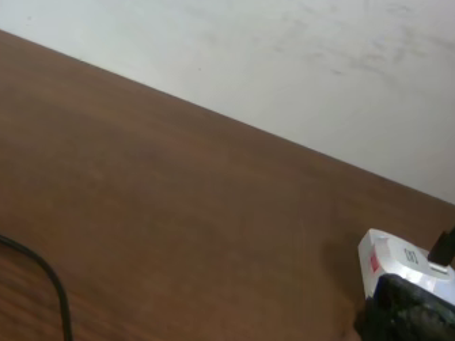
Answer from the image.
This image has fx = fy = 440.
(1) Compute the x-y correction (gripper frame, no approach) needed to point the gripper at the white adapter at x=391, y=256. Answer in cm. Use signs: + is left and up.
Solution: [-18, -16]
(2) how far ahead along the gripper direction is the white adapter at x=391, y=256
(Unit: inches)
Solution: 8
